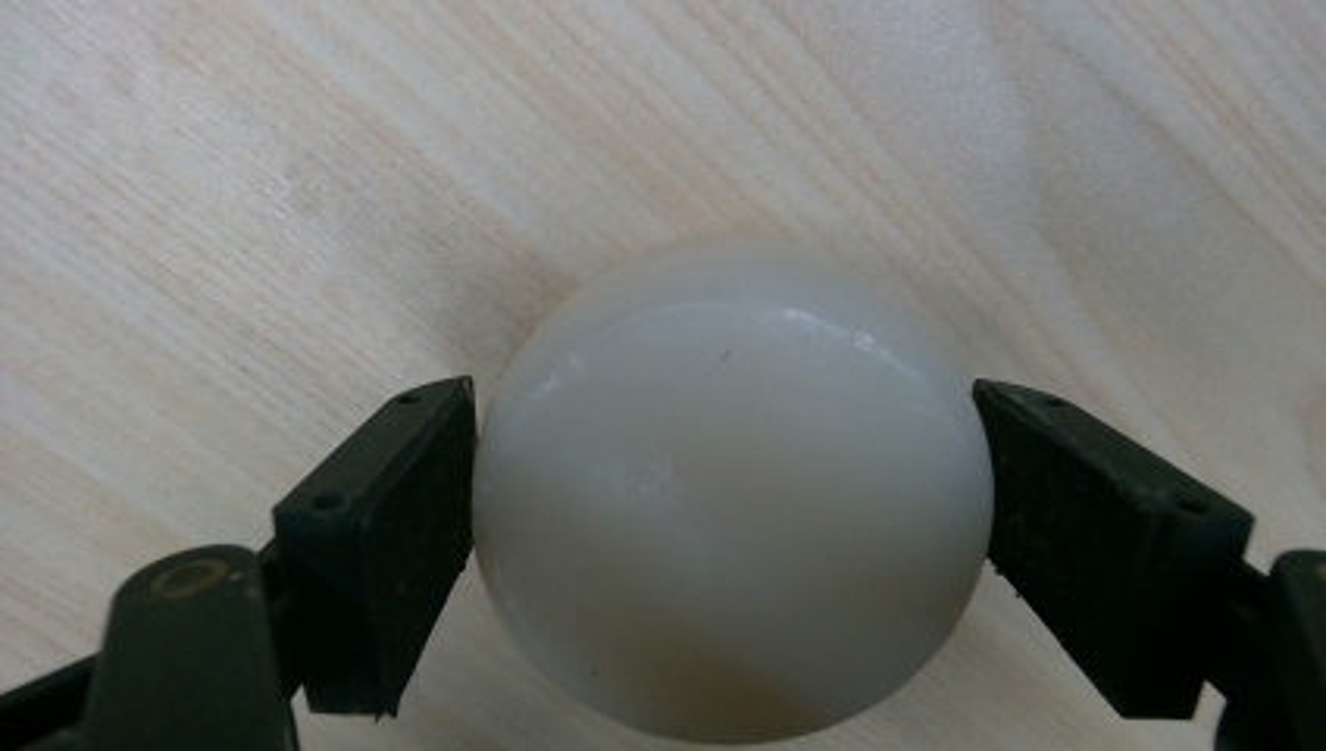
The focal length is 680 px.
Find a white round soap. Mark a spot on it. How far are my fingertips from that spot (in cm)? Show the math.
Where the fingertips would meet: pixel (715, 414), depth ≈ 11.2 cm
White round soap: pixel (733, 486), depth ≈ 7.1 cm
Ahead = object depth - fingertip depth = 7.1 - 11.2 = -4.1 cm
Right of the fingertips ≈ -0.1 cm
Down from the fingertips ≈ 0.5 cm
Distance = √(ahead² + right² + down²) = √((-4.1)² + (-0.1)² + 0.5²) = 4.1 cm
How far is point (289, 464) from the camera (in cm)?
11.6
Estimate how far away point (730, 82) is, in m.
0.098
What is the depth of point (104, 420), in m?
0.114
